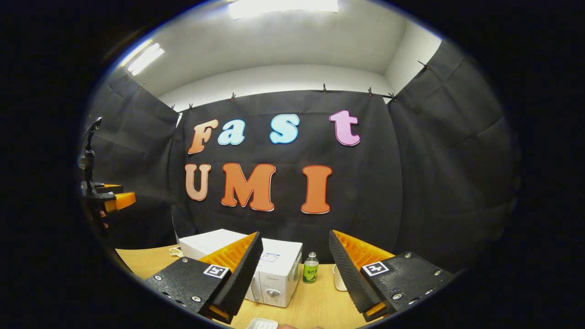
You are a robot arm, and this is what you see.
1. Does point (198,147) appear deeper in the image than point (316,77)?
Nope
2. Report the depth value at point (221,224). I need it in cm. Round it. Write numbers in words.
Eighty centimetres
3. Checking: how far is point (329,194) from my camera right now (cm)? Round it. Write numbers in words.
Seventy-seven centimetres
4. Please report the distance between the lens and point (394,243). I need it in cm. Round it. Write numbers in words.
Sixty centimetres
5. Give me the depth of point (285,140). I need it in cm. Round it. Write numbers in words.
Eighty-seven centimetres
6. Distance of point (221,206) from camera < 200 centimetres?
Yep
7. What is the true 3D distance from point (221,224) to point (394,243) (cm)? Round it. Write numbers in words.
One hundred ten centimetres
